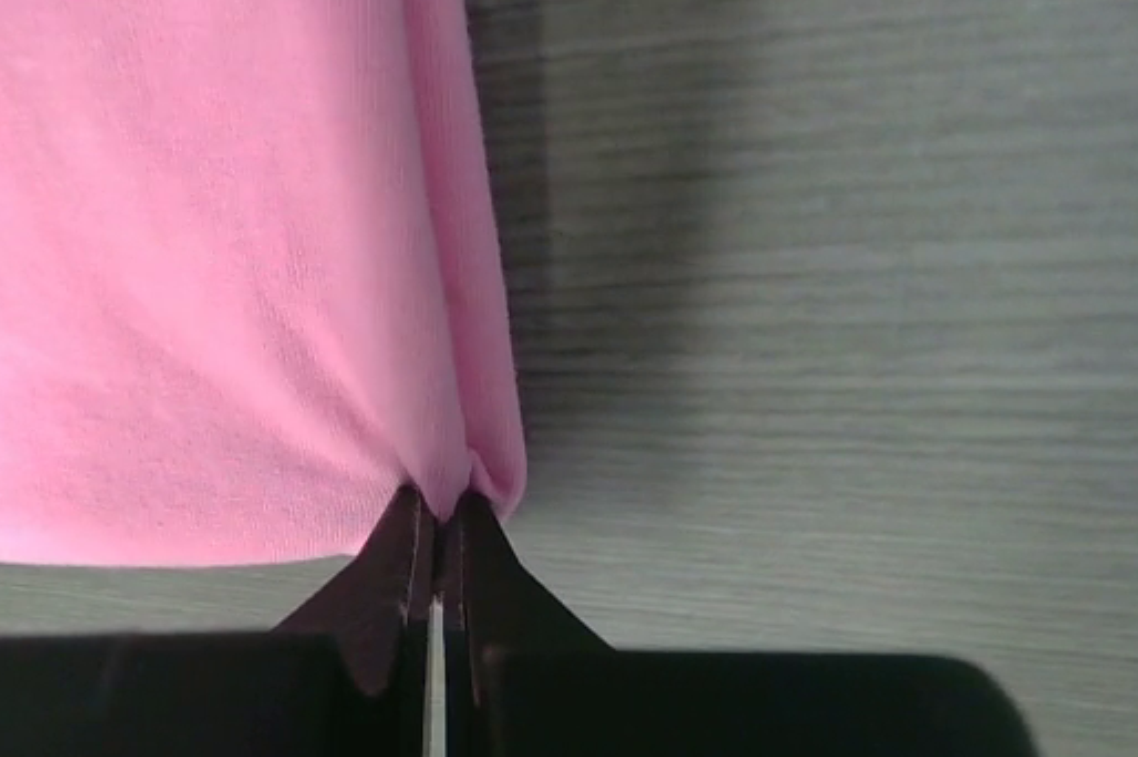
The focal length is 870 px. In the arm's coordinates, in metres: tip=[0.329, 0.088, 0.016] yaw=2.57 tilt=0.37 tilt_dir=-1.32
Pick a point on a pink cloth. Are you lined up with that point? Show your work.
Pink cloth: pixel (125, 262)
Where the gripper would land: (448, 496)
Error right in the picture ≈ -0.049 m
Error up in the picture ≈ 0.042 m
Picture right, in the arm's axes = (cos(yaw), sin(yaw)) = (cos(2.57), sin(2.57)) = (-0.841, 0.541)
Picture up, in the arm's axes = (-sin(yaw), cos(yaw)) = (-0.541, -0.841)
Move = error right × picture right + error up × picture up = -0.049 × (-0.841, 0.541) + 0.042 × (-0.541, -0.841) = (0.018, -0.062) m
New position = tip + move = (0.329, 0.088) + (0.018, -0.062) = (0.347, 0.026) m
Distance to move = √(0.018² + (-0.062)²) = 0.065 m
Lined up (within 0.02 m)? 0.065 ≥ 0.02, so no
